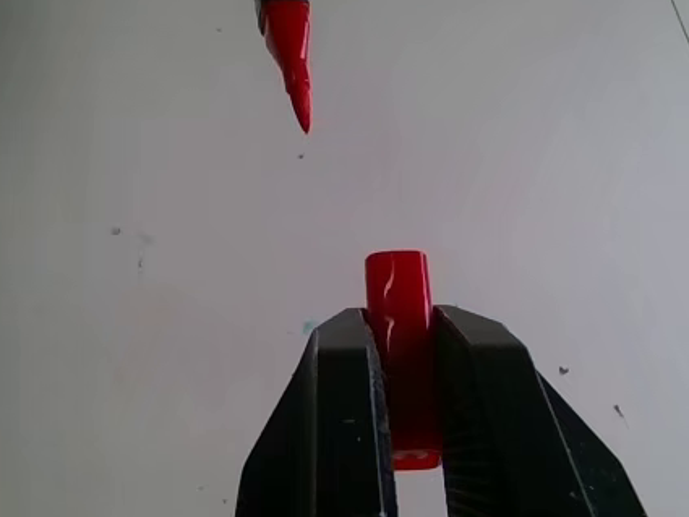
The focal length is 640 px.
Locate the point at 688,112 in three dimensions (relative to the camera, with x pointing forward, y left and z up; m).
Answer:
(0.285, -0.146, 0.062)

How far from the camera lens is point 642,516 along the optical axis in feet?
0.206

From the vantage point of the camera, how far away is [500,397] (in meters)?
0.070

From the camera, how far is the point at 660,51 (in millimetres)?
300

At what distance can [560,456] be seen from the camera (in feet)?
0.212

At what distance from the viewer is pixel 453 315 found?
3.64 inches

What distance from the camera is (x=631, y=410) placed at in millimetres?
200

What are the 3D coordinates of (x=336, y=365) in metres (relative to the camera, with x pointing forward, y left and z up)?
(0.073, 0.001, -0.012)

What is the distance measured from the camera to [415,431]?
0.088m

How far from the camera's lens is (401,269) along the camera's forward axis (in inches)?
3.94

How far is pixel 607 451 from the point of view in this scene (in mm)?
68

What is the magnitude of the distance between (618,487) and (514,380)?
1.5 cm

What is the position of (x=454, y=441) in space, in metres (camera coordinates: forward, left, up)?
(0.080, -0.014, -0.023)
